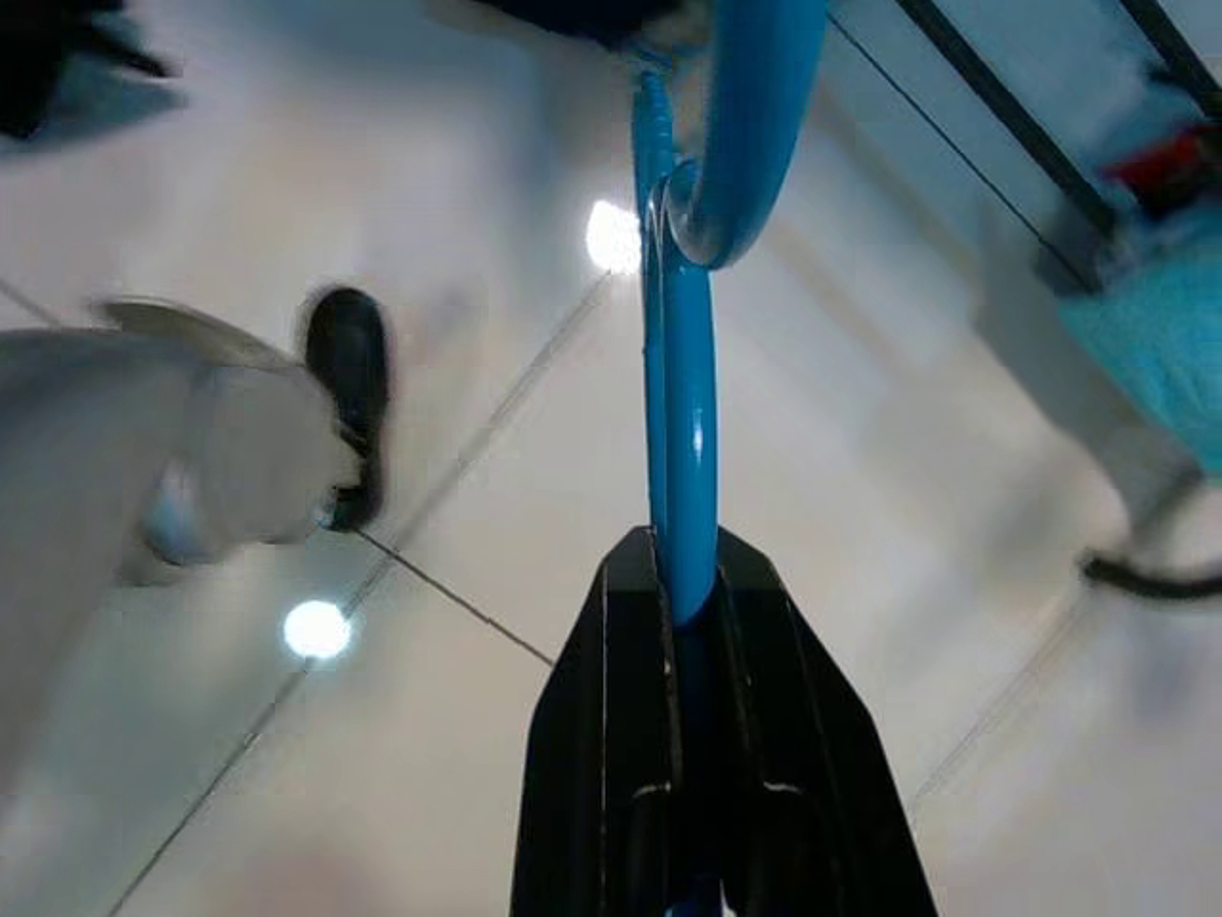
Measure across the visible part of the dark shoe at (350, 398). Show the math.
Physical span: about 19.1 cm
Edge pixels: (339, 287), (363, 525)
Span in the image = sqrt((363 - 339)^2 + (525 - 287)^2) = 239 px
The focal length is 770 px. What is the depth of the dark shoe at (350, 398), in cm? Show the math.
Distance from the camera = focal length * physical span / span in the image = 770 * 19.1 / 239 = 61.5 cm
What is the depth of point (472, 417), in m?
0.642
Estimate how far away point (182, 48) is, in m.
0.578
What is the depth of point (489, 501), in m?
0.656
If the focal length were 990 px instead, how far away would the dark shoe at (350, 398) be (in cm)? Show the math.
Distance from the camera = focal length * physical span / span in the image = 990 * 19.1 / 239 = 79.1 cm
